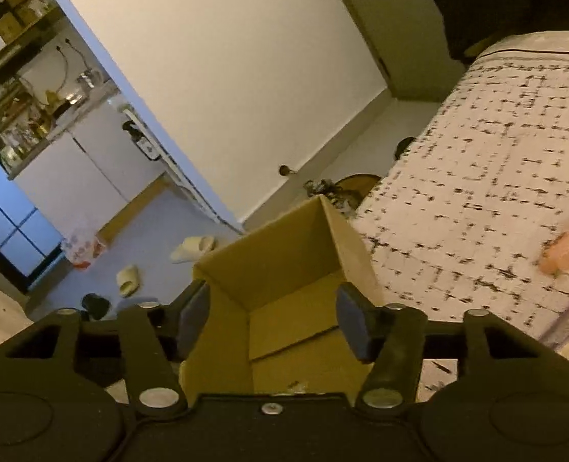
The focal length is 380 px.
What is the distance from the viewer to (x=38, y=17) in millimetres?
1842

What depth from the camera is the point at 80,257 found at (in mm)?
2116

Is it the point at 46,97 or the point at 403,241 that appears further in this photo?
the point at 46,97

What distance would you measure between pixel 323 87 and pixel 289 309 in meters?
1.26

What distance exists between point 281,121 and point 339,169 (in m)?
0.29

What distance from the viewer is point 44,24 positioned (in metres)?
1.92

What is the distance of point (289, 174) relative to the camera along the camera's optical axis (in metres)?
1.46

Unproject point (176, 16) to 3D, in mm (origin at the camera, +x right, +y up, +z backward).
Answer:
(-364, 722, -1103)

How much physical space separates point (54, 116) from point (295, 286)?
254.5cm

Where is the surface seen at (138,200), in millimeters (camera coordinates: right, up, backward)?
(-956, 191, -2376)

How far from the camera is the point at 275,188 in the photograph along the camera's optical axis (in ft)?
4.81

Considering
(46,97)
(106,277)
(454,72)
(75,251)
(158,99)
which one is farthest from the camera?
(46,97)

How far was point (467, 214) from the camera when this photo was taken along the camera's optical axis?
36.5cm

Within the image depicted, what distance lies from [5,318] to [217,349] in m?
0.50

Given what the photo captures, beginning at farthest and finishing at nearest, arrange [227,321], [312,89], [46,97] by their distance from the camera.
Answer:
[46,97], [312,89], [227,321]

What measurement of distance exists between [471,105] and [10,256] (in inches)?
124.59

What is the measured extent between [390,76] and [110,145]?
1.72 metres

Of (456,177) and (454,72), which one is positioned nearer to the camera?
(456,177)

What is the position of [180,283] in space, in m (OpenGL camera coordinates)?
(-0.411, -0.216, -1.474)

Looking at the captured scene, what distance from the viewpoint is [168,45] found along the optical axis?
1.12 m

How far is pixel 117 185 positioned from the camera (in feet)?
7.56

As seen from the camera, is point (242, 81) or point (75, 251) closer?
point (242, 81)

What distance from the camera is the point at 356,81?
5.025 feet
